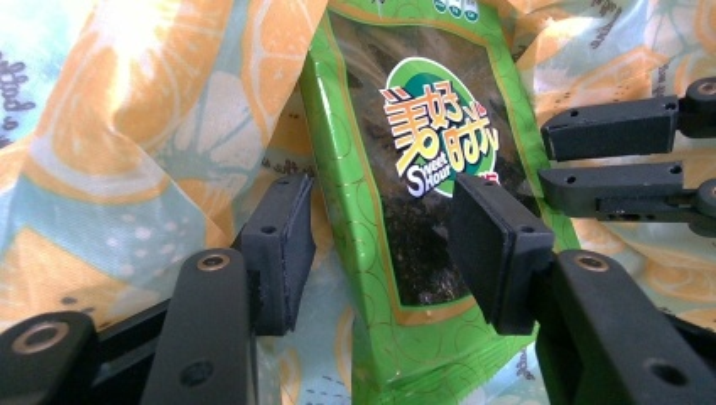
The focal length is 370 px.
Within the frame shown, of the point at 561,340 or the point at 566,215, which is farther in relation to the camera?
the point at 566,215

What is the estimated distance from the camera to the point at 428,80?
0.128 metres

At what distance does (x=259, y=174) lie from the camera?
0.111m

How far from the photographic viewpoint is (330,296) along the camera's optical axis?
0.108 meters

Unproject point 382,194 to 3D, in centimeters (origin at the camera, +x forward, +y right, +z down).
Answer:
(10.6, 0.7, -0.2)

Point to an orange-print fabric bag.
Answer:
(127, 127)

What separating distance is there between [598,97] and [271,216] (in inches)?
5.34

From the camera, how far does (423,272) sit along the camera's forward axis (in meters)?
0.104

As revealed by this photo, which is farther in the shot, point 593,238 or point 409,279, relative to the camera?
point 593,238

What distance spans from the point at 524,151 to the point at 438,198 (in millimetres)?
50

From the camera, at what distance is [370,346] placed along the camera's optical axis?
0.094 meters

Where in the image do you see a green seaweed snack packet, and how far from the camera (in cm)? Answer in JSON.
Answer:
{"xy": [406, 169], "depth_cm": 11.3}

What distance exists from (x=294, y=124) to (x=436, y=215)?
0.053 meters

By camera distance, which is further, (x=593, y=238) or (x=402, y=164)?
(x=593, y=238)

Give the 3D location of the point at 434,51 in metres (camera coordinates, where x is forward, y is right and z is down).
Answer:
(0.135, 0.028, -0.056)

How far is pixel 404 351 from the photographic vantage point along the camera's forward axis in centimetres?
9.7

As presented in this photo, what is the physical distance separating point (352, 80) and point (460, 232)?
0.185 feet

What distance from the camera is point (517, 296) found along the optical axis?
0.248ft

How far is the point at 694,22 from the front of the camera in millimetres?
128
